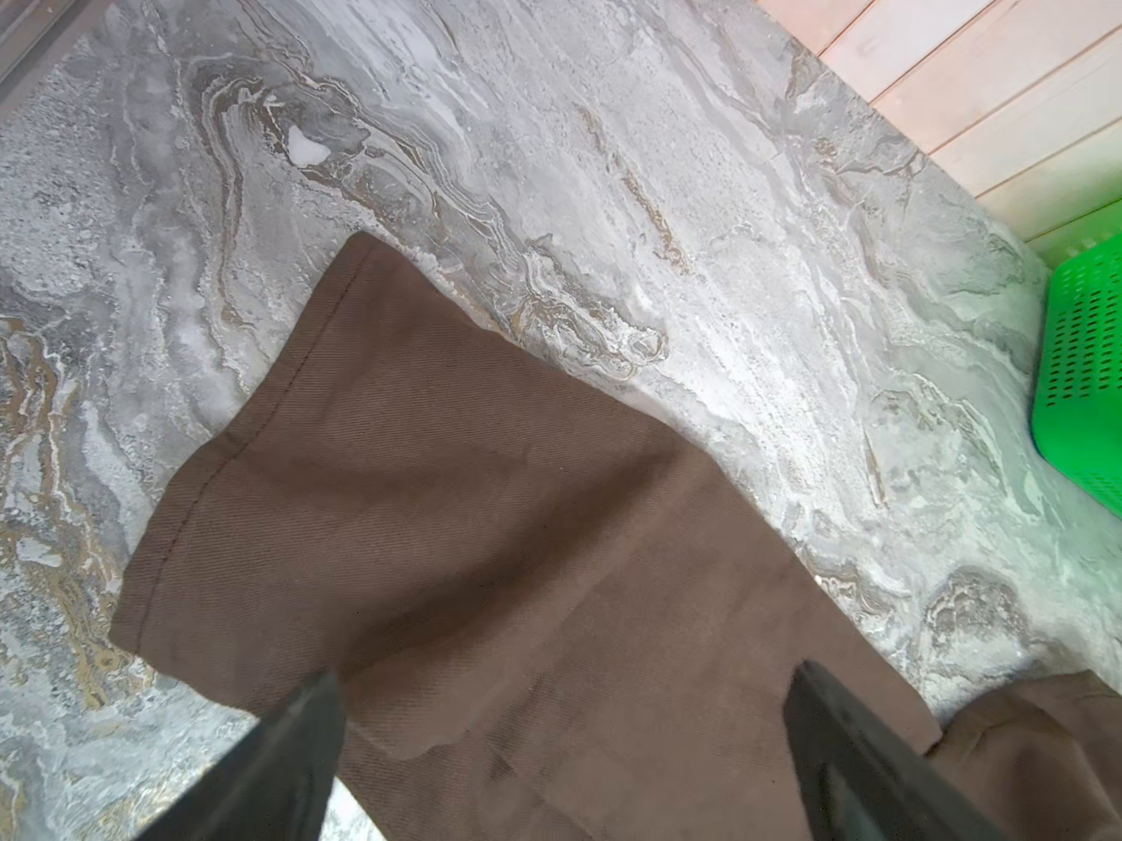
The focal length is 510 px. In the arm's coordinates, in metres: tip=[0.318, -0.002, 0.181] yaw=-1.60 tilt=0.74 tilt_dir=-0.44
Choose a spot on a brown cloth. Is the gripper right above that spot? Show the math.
Brown cloth: at (435, 525)
Spot straight below the gripper: (439, 584)
Gap right in the picture ≈ -0.003 m
Gap up in the picture ≈ 0.026 m
Picture right, in the arm's axes = (cos(yaw), sin(yaw)) = (cos(-1.60), sin(-1.60)) = (-0.029, -1.000)
Picture up, in the arm's axes = (-sin(yaw), cos(yaw)) = (1.000, -0.029)
Move = gap right * picture right + gap up * picture up = -0.003 * (-0.029, -1.000) + 0.026 * (1.000, -0.029) = (0.026, 0.002) m
New position = tip + move = (0.318, -0.002) + (0.026, 0.002) = (0.344, 0.000) m
Distance to move = sqrt(0.026^2 + 0.002^2) = 0.026 m
Lined up (within 0.02 m)? 0.026 >= 0.02, so no
